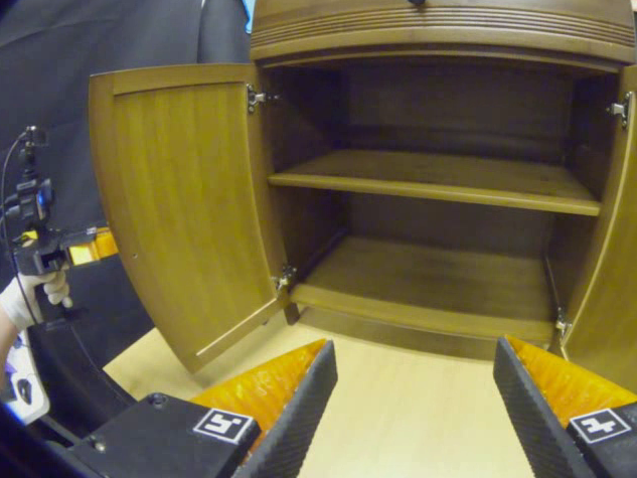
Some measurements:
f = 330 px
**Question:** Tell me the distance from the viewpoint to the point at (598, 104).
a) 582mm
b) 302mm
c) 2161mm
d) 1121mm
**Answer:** b)

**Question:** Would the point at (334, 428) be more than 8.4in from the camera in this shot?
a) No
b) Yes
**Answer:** b)

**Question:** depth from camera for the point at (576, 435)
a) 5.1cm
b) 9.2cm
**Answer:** a)

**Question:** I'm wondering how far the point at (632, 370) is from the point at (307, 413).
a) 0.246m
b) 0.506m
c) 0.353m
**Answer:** c)

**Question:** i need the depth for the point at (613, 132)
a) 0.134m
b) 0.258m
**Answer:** b)

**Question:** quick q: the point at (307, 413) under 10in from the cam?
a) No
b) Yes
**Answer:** b)

